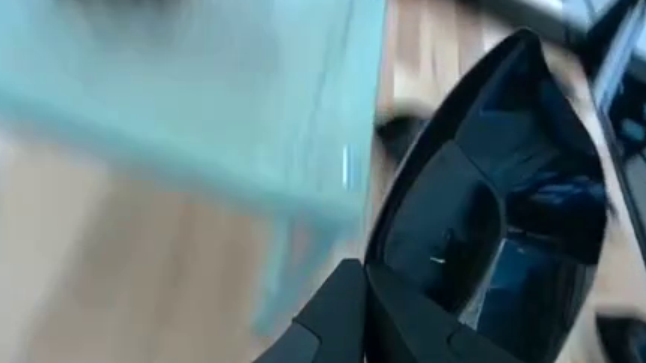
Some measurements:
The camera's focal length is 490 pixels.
Question: Is point [323, 35] out past 500 mm from the camera? Answer yes or no.
Answer: no

Question: Is point [469, 210] out past 200 mm from the camera? Answer yes or no.
Answer: no

Question: Is point [396, 315] out past 130 mm from the camera? Answer yes or no.
Answer: no

Question: Is point [162, 125] out past 300 mm from the camera? Answer yes or no.
Answer: no

Question: Is point [484, 44] out past 1000 mm from the camera? Answer yes or no.
Answer: no

